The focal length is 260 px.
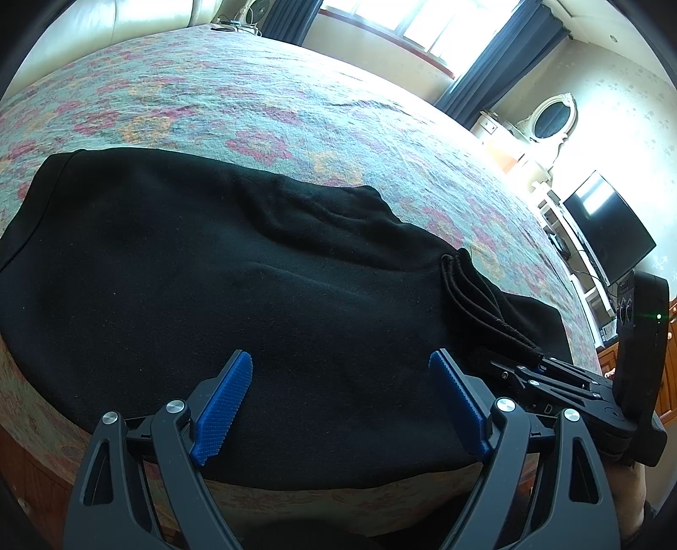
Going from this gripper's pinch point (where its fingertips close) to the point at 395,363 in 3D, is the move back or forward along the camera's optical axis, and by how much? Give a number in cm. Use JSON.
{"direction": "forward", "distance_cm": 2.6}

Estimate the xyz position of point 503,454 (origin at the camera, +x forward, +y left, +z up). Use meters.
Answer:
(0.045, -0.042, -0.043)

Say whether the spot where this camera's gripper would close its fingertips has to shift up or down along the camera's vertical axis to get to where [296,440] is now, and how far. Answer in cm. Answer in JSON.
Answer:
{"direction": "down", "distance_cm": 3.9}

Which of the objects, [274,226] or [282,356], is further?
[274,226]

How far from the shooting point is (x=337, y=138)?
34.8 cm

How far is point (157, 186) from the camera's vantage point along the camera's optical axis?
13.4 cm

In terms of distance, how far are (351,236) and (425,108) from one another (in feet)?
4.03

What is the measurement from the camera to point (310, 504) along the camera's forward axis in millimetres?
117

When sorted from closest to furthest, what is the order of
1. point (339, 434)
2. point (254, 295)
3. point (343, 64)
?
point (339, 434), point (254, 295), point (343, 64)

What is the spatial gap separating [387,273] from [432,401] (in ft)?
0.33

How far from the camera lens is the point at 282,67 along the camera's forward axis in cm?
51.8

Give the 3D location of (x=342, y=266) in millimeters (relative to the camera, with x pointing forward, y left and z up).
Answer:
(185, -2, 12)

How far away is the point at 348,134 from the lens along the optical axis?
1.223 ft

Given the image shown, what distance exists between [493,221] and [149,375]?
59.0 centimetres

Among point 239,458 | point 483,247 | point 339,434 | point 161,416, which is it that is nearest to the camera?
point 161,416

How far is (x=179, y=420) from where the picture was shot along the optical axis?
61 millimetres

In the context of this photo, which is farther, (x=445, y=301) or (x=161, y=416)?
(x=445, y=301)

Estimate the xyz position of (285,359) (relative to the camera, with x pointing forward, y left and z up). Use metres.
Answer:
(0.127, 0.027, -0.039)

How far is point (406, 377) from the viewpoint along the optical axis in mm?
154

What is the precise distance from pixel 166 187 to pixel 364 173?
23.5 centimetres

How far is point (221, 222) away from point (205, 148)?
134mm

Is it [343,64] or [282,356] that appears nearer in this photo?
[282,356]

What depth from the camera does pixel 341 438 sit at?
11.4cm

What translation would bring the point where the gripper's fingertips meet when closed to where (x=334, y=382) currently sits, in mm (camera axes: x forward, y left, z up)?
(1, 2, -18)

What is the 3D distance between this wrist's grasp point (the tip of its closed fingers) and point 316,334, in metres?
0.02

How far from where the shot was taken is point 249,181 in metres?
0.18

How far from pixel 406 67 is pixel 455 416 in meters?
3.34
